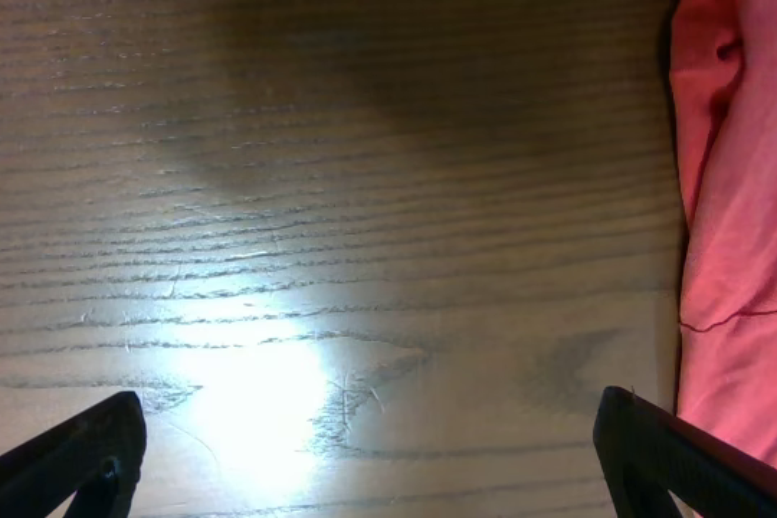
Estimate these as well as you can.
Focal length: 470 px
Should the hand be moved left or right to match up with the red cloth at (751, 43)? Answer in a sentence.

To line up with the red cloth at (751, 43), the gripper must shift right.

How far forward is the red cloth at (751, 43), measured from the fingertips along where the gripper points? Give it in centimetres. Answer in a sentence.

Measured along the approach axis, the fingertips are short of the red cloth at (751, 43) by 7.7 centimetres.

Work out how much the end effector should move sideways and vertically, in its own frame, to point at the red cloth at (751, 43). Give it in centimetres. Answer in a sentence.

To line the gripper up with the red cloth at (751, 43) in its own frame, it should move 11.2 centimetres to the right and 7.2 centimetres up.

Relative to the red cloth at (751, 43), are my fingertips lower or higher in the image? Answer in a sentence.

In the image, the fingertips appear lower than the red cloth at (751, 43).

